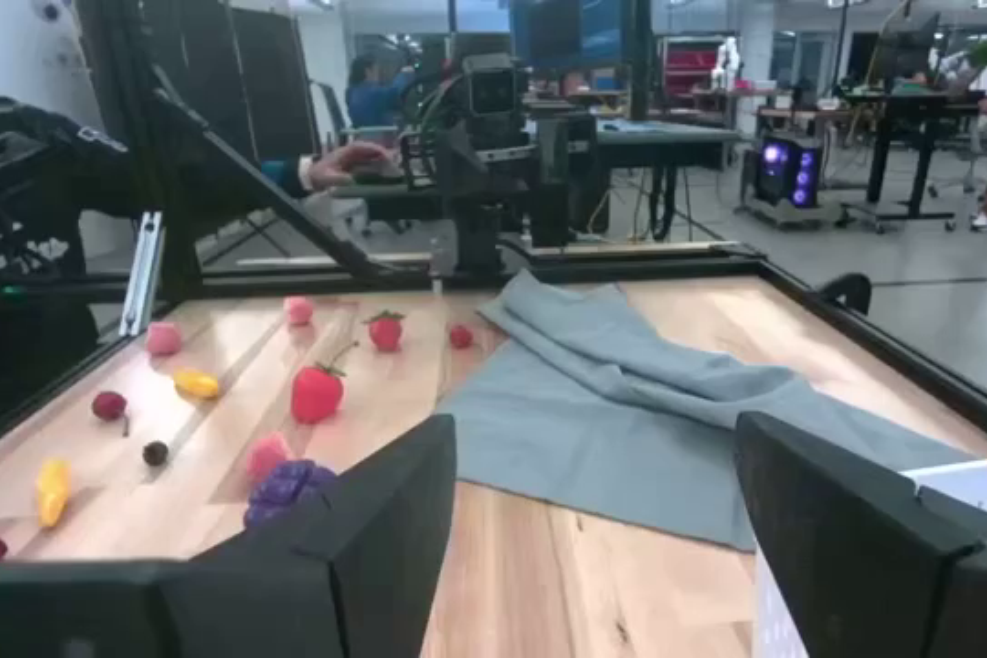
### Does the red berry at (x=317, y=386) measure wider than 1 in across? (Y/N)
Y.

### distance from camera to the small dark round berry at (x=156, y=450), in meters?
Approximately 0.403 m.

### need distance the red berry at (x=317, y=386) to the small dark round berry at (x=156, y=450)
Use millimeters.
Approximately 112 mm.

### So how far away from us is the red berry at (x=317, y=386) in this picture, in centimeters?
Approximately 45.0 cm.

